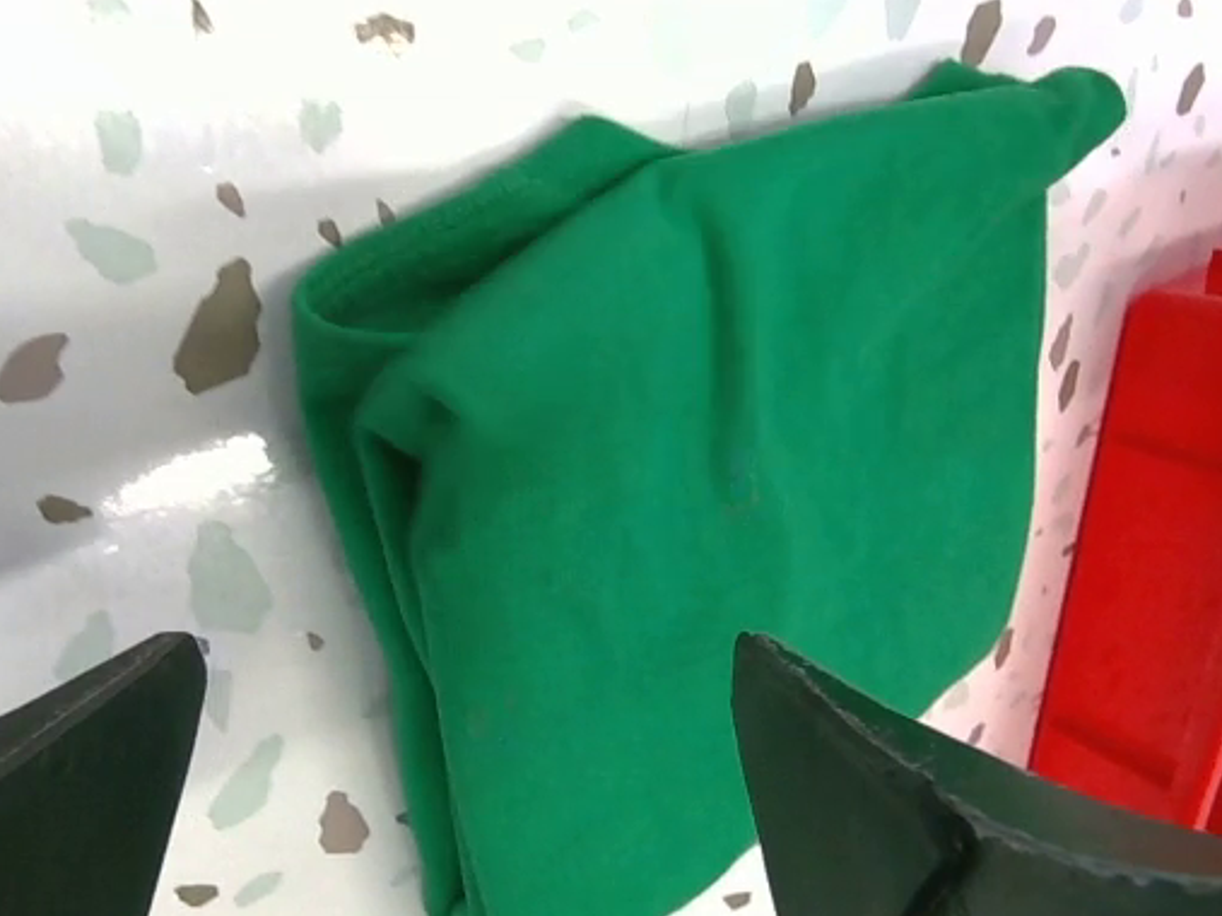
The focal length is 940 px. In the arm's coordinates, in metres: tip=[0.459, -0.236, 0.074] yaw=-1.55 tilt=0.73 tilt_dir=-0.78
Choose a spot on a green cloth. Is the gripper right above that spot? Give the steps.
Green cloth: pixel (647, 401)
Going straight down, the gripper lands at: (339, 545)
Error right in the picture ≈ 0.063 m
Error up in the picture ≈ 0.025 m
Picture right, in the arm's axes = (cos(yaw), sin(yaw)) = (cos(-1.55), sin(-1.55)) = (0.021, -1.000)
Picture up, in the arm's axes = (-sin(yaw), cos(yaw)) = (1.000, 0.021)
Move = error right × picture right + error up × picture up = 0.063 × (0.021, -1.000) + 0.025 × (1.000, 0.021) = (0.026, -0.062) m
New position = tip + move = (0.459, -0.236) + (0.026, -0.062) = (0.485, -0.298) m
Distance to move = √(0.026² + (-0.062)²) = 0.067 m
Lined up (within 0.02 m)? 0.067 ≥ 0.02, so no
